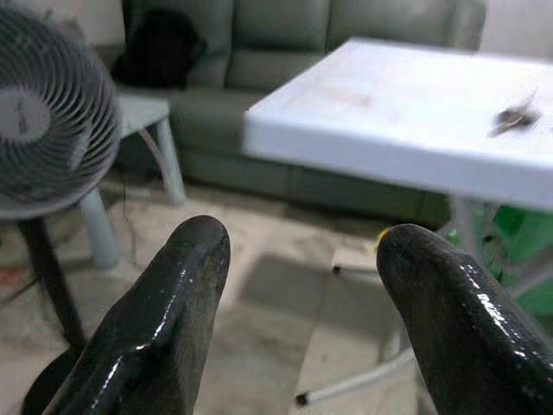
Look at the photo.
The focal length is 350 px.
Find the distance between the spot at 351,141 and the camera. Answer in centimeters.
35.6 cm.
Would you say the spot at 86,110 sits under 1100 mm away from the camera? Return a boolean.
True
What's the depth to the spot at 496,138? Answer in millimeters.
371 mm.
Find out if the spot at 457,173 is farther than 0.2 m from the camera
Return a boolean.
True
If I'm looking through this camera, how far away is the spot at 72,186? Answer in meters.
0.505 m.
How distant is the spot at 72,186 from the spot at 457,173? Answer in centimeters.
49.6 cm.
